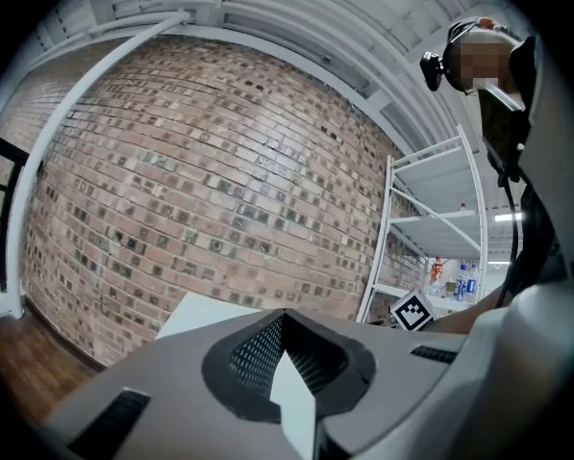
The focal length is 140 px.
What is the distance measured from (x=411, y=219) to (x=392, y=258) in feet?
1.296

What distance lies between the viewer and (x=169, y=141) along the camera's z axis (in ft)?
1.639

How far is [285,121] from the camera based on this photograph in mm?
712

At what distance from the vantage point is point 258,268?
61.9 cm

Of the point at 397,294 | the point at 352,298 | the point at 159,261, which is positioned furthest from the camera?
the point at 352,298

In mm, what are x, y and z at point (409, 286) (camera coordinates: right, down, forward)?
(1168, 535, 1096)

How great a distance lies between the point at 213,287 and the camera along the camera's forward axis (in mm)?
546

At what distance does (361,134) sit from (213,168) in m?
1.077

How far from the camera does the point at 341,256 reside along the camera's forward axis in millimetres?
788

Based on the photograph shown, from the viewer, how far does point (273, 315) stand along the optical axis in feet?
0.301

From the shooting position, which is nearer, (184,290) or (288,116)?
(184,290)

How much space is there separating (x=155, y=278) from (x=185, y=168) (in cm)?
48.3

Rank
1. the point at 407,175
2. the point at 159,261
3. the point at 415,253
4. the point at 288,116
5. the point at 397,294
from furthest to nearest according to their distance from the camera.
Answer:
1. the point at 415,253
2. the point at 407,175
3. the point at 288,116
4. the point at 397,294
5. the point at 159,261

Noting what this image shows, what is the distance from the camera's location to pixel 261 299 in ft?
2.013

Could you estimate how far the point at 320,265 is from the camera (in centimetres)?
73.4

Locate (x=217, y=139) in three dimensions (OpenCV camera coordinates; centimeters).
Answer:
(-32.5, -43.1, 58.2)

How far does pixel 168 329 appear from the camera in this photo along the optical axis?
0.253 meters

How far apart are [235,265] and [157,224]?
1.221 feet

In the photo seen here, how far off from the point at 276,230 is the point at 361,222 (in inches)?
22.17

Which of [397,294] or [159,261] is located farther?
[397,294]

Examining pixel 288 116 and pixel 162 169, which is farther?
pixel 288 116

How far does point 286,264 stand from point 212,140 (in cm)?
68.4

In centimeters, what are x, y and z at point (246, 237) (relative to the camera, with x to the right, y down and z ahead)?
(-17.4, 3.1, 61.0)
